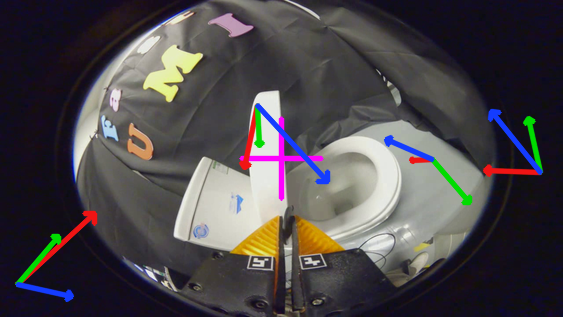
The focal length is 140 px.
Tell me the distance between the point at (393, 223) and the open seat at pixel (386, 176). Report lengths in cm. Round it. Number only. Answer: 39
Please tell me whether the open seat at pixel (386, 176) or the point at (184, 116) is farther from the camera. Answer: point at (184, 116)
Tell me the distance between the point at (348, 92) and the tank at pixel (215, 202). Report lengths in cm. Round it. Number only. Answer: 108
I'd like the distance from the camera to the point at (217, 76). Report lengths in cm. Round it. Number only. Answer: 64
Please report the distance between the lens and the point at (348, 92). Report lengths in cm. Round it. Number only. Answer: 83
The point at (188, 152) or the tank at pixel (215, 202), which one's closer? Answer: tank at pixel (215, 202)
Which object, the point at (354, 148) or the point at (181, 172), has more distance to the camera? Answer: point at (181, 172)
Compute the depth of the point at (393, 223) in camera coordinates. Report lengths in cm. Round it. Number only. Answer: 43
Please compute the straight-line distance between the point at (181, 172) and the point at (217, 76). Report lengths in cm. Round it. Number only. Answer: 92
